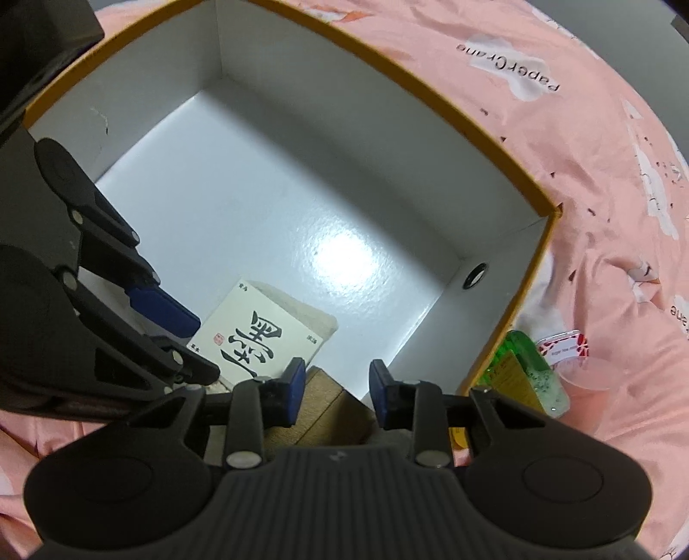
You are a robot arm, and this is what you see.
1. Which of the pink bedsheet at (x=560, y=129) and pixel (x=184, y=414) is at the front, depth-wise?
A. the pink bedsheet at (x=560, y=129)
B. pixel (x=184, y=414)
B
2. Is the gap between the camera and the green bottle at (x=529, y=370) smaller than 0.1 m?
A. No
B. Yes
A
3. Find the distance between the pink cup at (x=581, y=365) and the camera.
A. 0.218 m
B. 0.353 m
A
